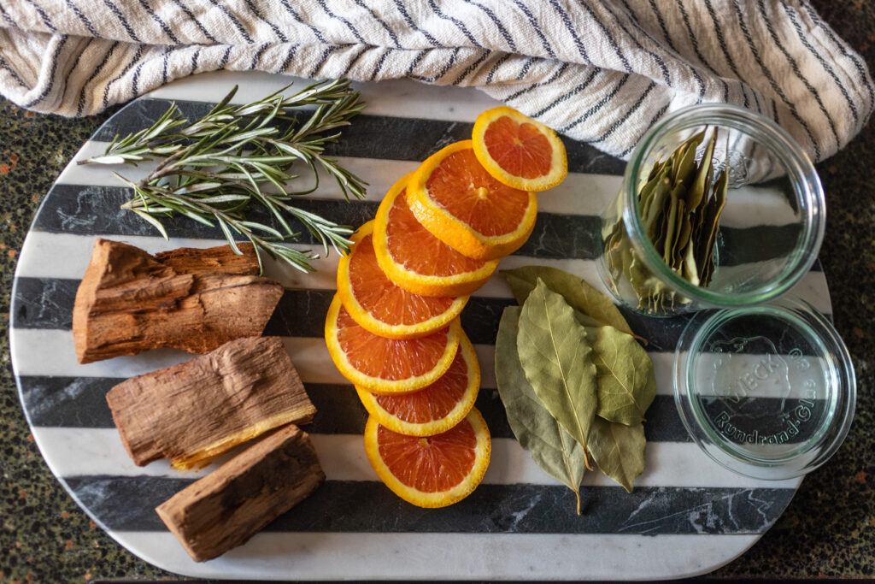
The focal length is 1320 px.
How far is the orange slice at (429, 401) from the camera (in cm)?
65.9
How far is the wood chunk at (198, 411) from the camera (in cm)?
64.4
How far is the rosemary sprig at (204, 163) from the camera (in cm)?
66.4
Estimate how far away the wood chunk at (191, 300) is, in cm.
64.5
